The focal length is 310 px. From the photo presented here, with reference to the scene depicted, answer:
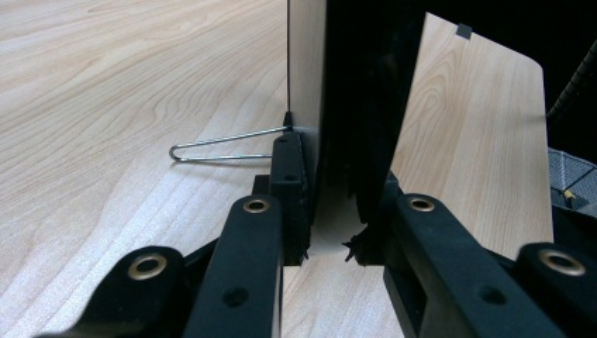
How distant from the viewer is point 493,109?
0.316 meters

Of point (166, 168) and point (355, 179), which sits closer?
point (355, 179)

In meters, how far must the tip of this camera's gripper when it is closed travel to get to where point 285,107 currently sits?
0.143

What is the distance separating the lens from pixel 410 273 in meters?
0.074

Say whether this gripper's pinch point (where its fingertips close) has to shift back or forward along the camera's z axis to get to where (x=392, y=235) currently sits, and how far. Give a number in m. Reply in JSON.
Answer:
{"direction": "back", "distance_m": 0.026}

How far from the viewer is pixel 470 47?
41.4cm

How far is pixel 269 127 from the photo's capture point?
0.226 metres

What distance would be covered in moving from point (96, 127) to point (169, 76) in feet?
0.231

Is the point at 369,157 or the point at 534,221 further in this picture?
the point at 534,221

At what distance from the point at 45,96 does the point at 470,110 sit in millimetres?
355

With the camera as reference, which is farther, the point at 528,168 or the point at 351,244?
the point at 528,168

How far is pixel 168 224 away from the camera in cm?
16.1

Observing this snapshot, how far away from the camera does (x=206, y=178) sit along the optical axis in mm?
185

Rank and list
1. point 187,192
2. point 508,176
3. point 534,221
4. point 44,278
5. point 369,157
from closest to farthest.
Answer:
1. point 369,157
2. point 44,278
3. point 187,192
4. point 534,221
5. point 508,176

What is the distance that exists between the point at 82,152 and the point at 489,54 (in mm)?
473

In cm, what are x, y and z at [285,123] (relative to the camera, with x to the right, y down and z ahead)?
(-0.8, -2.9, 19.2)

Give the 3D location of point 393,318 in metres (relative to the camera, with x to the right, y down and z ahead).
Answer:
(0.048, 0.076, 0.155)

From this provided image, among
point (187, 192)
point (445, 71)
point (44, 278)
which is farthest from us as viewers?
point (445, 71)

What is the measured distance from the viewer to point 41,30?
24.0cm

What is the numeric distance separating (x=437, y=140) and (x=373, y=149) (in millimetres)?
218

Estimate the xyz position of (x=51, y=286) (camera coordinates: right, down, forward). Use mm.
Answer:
(-107, 51, 132)

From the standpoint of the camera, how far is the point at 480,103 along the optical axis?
318 millimetres

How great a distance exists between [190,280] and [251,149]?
0.147 metres

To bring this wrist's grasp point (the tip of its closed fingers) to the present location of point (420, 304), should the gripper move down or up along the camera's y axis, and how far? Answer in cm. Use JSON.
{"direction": "down", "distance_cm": 3.5}

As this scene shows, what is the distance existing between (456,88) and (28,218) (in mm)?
370

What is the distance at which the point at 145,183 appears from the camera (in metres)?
0.174

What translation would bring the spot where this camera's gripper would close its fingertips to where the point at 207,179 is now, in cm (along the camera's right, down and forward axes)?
(-6.0, 1.1, 7.7)
